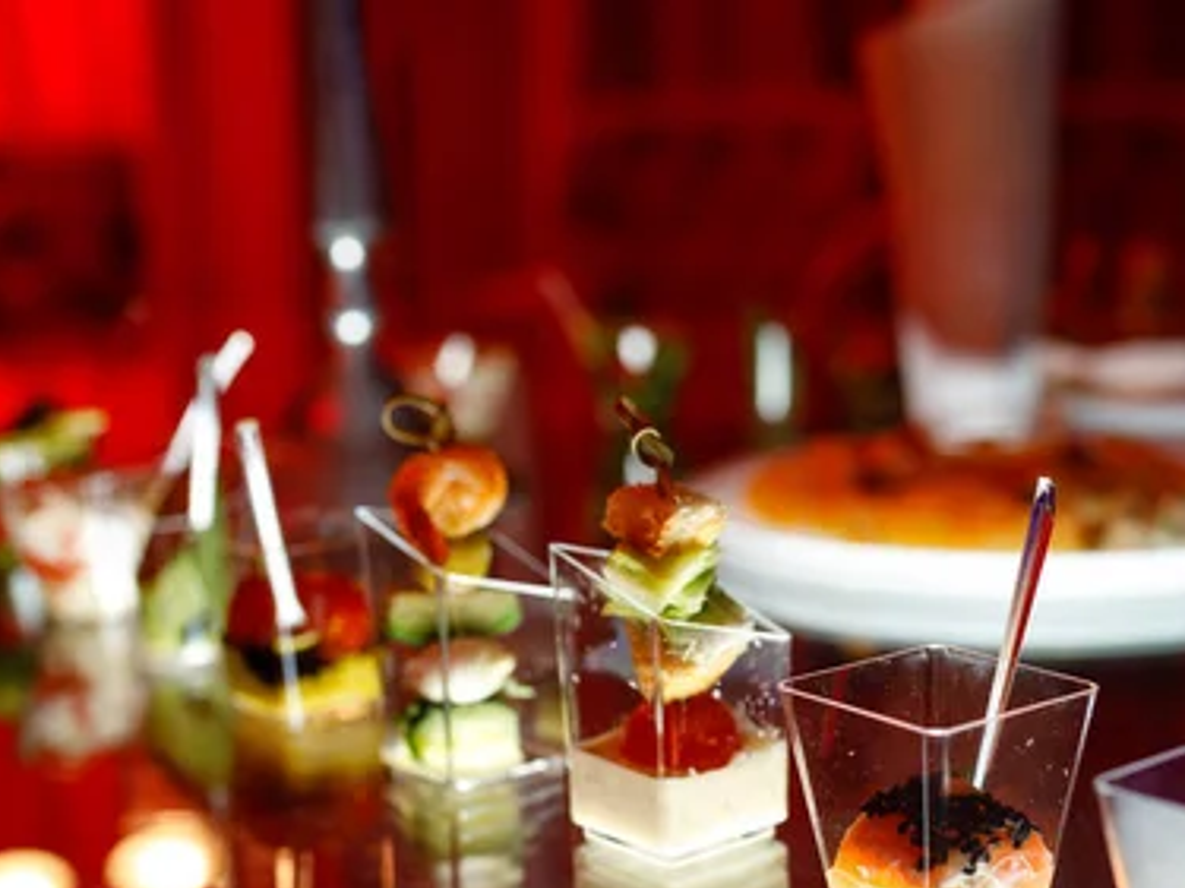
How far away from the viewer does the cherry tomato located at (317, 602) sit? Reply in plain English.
It's roughly 74.6 cm from the lens.
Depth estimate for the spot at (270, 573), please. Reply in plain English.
Somewhere near 73.4 cm.
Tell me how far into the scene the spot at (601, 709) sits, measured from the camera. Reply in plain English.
The spot at (601, 709) sits about 65.6 cm away.
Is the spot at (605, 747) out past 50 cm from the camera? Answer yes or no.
yes
